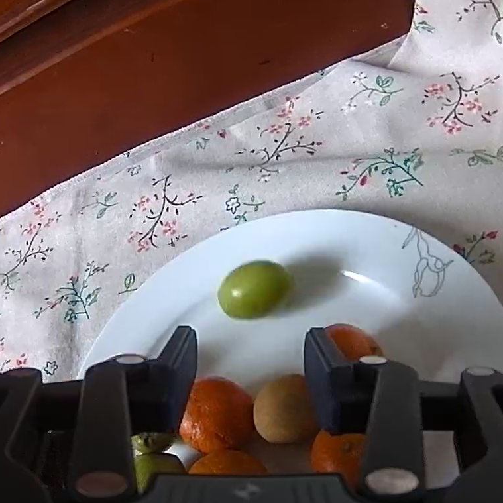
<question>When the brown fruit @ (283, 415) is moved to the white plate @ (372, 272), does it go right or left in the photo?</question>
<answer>right</answer>
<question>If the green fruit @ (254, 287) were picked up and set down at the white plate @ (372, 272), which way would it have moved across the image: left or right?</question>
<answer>right</answer>
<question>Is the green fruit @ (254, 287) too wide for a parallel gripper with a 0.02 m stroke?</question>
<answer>yes</answer>
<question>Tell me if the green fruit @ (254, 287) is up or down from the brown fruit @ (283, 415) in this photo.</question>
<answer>up</answer>
